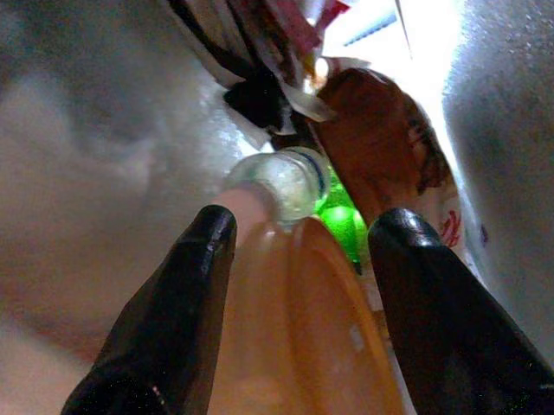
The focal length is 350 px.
### Measure the point at (x=232, y=98) to the point at (x=190, y=304), straight line.
A. 0.455 meters B. 2.033 meters C. 0.961 meters D. 0.215 meters
D.

### I'd like the distance from the camera to the point at (x=188, y=293).
A. 0.065 meters B. 0.107 meters
A.

### Determine whether the point at (x=190, y=304) is positioned at a distance of less than 0.03 meters from the camera.
A. Yes B. No
B.

